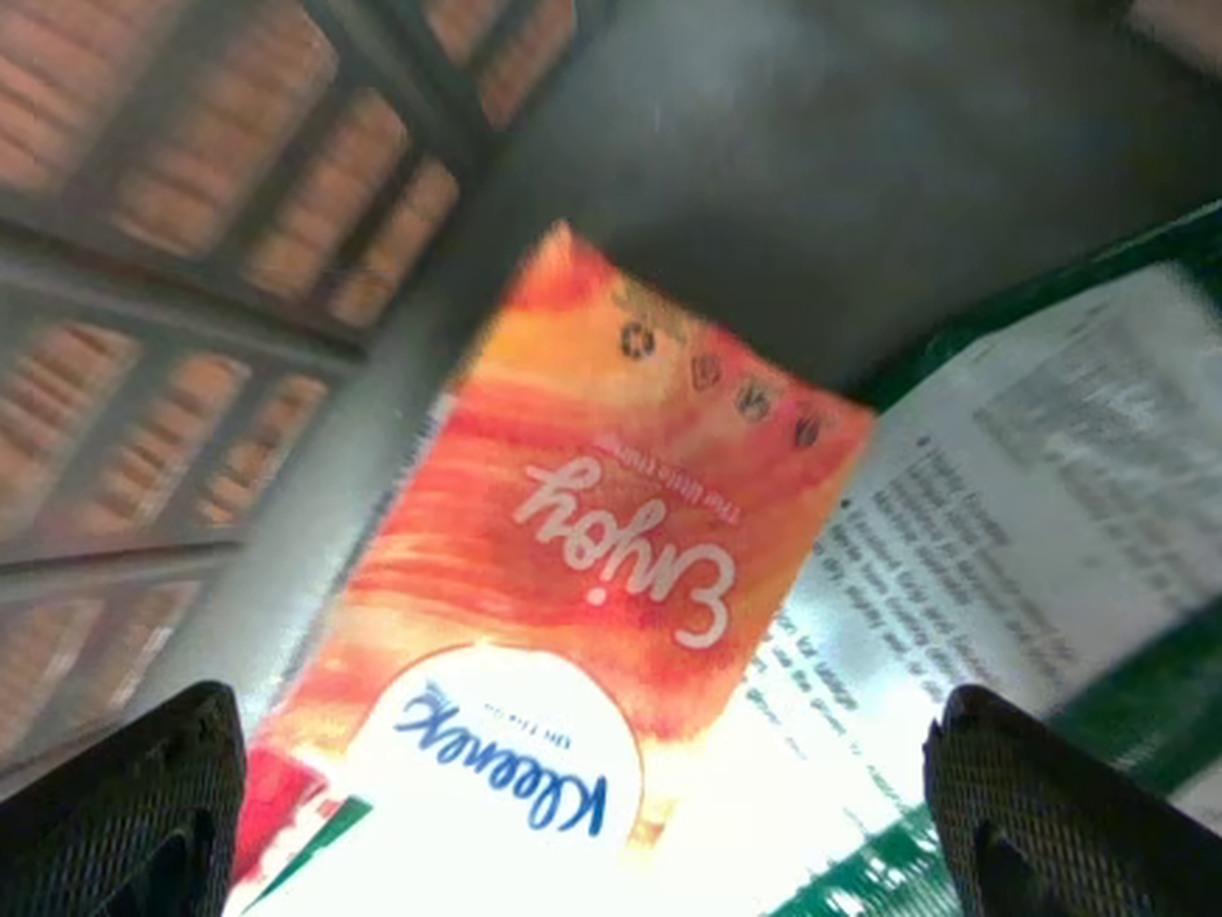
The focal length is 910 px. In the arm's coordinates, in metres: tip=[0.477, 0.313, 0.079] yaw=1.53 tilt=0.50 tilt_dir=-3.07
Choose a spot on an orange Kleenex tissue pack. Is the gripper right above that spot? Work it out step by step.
Orange Kleenex tissue pack: at (615, 581)
Going straight down, the gripper lands at: (580, 683)
Error right in the picture ≈ 0.004 m
Error up in the picture ≈ 0.013 m
Picture right, in the arm's axes = (cos(yaw), sin(yaw)) = (cos(1.53), sin(1.53)) = (0.041, 0.999)
Picture up, in the arm's axes = (-sin(yaw), cos(yaw)) = (-0.999, 0.041)
Move = error right × picture right + error up × picture up = 0.004 × (0.041, 0.999) + 0.013 × (-0.999, 0.041) = (-0.013, 0.005) m
Goal = tip + move = (0.477, 0.313) + (-0.013, 0.005) = (0.464, 0.318) m
Length of the move = √((-0.013)² + 0.005²) = 0.014 m
Lined up (within 0.02 m)? 0.014 < 0.02, so yes
